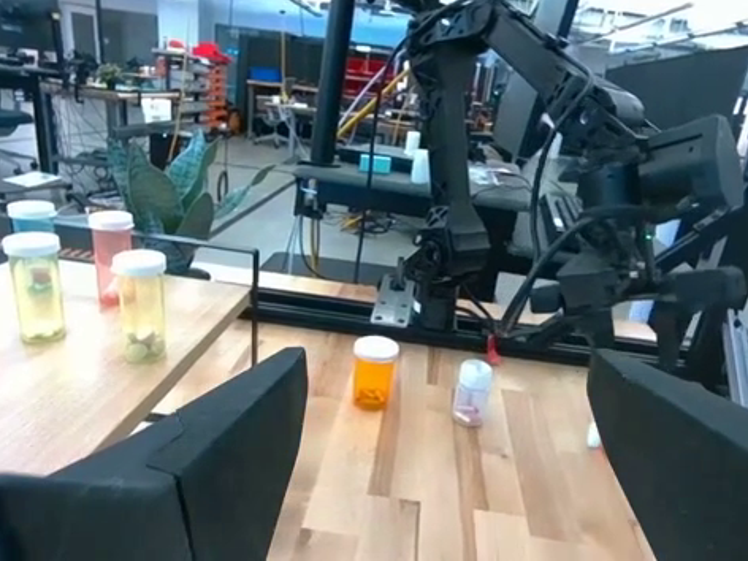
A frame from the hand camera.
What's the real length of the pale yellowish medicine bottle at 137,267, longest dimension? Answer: 0.065 m
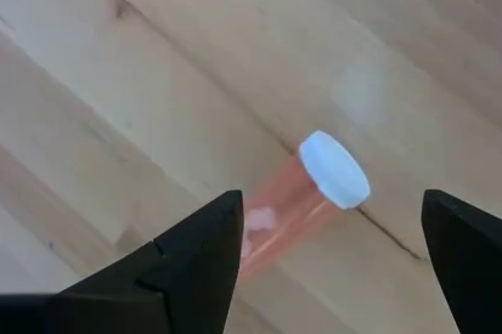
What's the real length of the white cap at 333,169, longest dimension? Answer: 0.028 m
